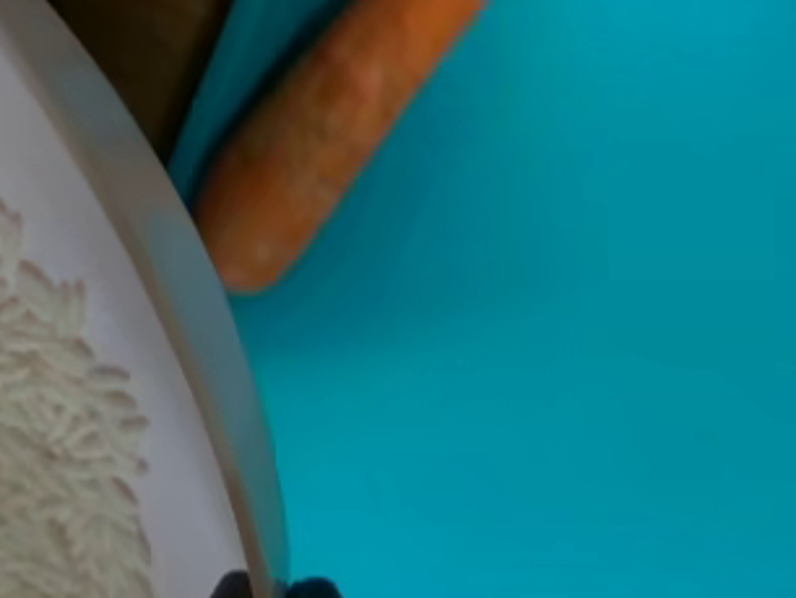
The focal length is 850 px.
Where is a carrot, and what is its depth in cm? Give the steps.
Location: (295, 154)
Edge pixels: (342, 17), (426, 78)
Size in pixels = √((426 − 342)² + (78 − 17)²) = 104 px
Real size ≈ 2.1 cm
Distance = focal length × real size ÷ size in pixels = 850 × 2.1 ÷ 104 = 17.2 cm
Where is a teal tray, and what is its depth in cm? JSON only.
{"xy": [677, 339], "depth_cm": 21.0}
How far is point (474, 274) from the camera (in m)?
0.206
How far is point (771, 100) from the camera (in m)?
0.184
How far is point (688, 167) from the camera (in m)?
0.192
